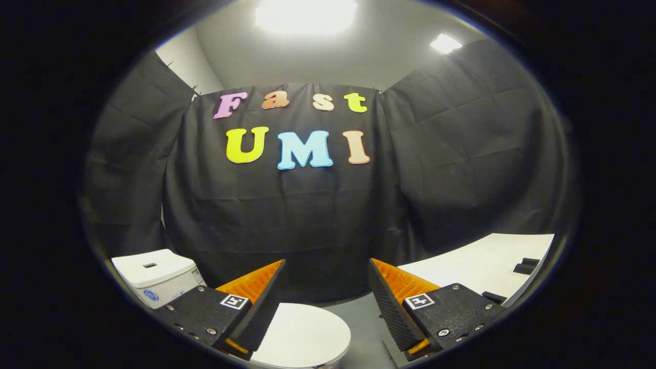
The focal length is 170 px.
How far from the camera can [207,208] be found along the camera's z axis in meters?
0.855

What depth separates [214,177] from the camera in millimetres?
911

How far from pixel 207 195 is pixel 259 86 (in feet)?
3.874

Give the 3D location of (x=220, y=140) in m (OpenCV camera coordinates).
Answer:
(-0.820, -0.426, 0.973)

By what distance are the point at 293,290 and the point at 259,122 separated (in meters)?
1.379

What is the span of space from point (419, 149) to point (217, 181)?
1.359 meters

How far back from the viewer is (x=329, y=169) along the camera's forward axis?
3.605 feet

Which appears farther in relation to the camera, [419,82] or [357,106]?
[357,106]

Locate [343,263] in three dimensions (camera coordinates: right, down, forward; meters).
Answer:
(0.068, 0.539, 1.004)

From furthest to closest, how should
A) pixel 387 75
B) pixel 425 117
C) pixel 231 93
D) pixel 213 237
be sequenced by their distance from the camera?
1. pixel 387 75
2. pixel 231 93
3. pixel 425 117
4. pixel 213 237

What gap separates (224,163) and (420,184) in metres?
1.301

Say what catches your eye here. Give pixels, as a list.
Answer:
- tank (154, 274)
- closed lid (302, 335)

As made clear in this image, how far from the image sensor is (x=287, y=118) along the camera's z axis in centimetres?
113.1

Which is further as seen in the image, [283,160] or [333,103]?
[333,103]

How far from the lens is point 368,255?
3.501 ft

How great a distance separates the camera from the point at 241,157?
3.270 feet

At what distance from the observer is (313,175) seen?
3.490 feet

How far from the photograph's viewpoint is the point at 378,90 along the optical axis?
139.7 centimetres
